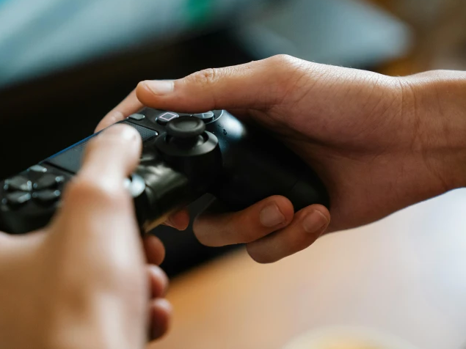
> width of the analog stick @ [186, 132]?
1.7 cm
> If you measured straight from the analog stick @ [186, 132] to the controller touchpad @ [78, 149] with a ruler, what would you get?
4.8 cm
